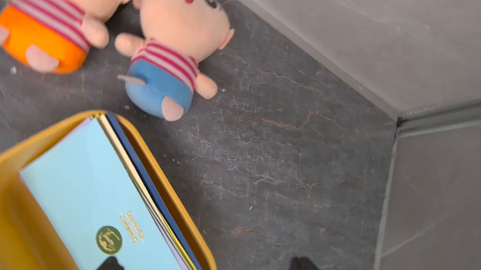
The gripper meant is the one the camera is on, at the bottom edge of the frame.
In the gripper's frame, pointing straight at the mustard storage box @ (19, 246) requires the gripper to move down.
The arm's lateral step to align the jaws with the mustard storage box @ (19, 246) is 0.195 m left.
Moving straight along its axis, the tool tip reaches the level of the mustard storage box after 0.113 m.
